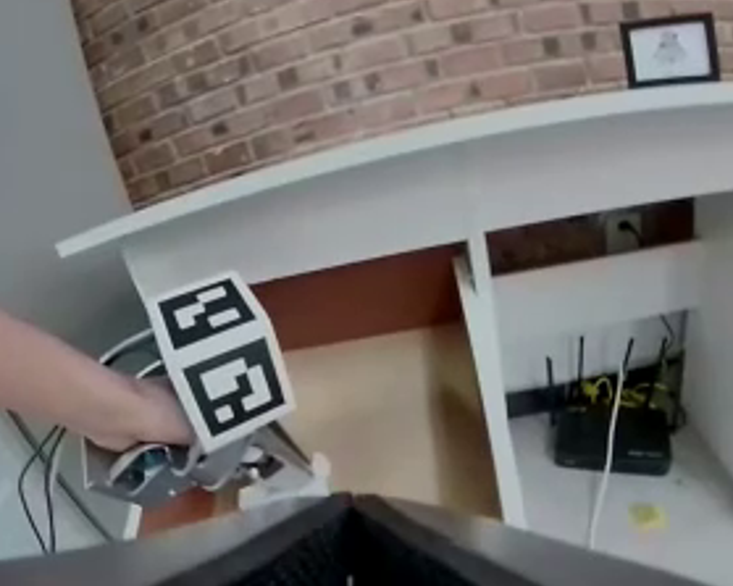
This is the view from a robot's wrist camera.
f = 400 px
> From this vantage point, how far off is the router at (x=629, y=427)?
778 millimeters
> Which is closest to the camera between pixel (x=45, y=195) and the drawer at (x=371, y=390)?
The drawer at (x=371, y=390)
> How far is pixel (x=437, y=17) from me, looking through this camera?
692 millimeters
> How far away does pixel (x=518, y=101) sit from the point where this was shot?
745 millimeters
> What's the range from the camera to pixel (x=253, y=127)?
806 millimeters
